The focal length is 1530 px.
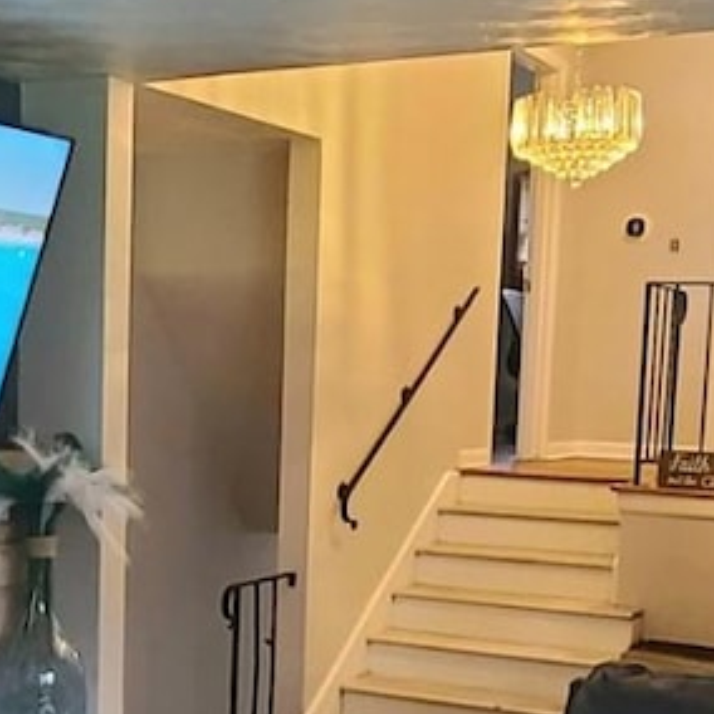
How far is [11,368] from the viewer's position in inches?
176

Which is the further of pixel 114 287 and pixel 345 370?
pixel 345 370

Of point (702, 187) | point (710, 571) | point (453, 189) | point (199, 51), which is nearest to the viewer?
point (199, 51)

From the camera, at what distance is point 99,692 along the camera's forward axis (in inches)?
173

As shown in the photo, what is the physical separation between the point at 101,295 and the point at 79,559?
2.57 ft

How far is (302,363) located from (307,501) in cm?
51

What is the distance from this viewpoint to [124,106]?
4.43 meters

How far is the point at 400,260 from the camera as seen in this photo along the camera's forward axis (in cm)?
639

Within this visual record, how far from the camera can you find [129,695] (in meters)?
5.87

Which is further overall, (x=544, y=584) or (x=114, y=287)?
(x=544, y=584)

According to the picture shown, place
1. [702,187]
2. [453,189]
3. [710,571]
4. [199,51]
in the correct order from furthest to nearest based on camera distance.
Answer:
[702,187] > [453,189] > [710,571] > [199,51]

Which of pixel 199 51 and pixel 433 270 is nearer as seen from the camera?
pixel 199 51

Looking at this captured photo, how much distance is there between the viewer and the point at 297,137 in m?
5.57

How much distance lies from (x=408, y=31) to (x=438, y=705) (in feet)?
9.17

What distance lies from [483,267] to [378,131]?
1.15 m

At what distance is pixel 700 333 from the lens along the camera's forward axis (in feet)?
26.9

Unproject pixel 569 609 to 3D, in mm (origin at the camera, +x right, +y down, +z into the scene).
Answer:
(806, 963, 5872)

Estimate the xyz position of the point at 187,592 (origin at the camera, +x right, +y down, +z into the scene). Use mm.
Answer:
(-653, 907, 5845)

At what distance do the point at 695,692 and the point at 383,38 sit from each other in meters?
1.71

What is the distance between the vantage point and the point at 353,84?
5.89m

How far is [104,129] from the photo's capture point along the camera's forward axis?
437cm

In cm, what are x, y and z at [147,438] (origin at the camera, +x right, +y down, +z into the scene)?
(-82, 31, 591)

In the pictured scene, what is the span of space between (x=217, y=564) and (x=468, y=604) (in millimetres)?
1033
